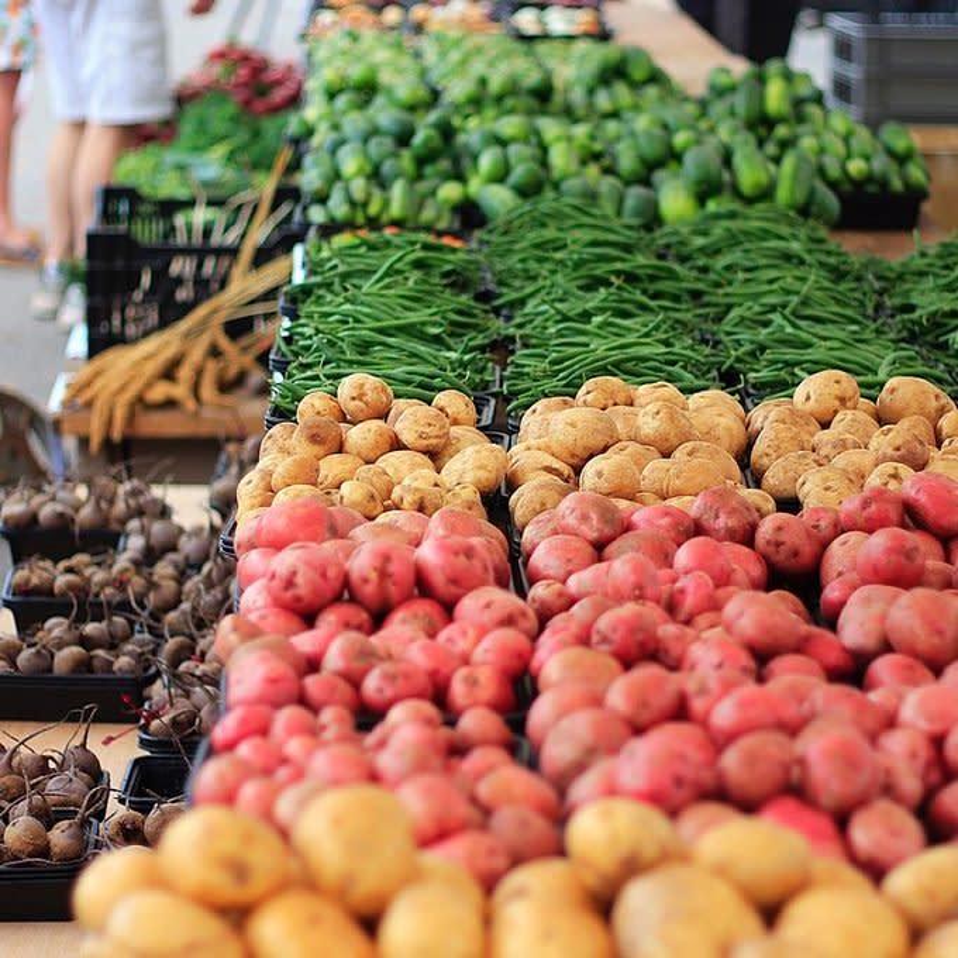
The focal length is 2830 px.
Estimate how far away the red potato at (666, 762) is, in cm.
199.9
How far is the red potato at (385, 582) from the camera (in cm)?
230.6
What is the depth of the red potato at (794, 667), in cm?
218.5
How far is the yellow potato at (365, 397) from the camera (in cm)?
285.3
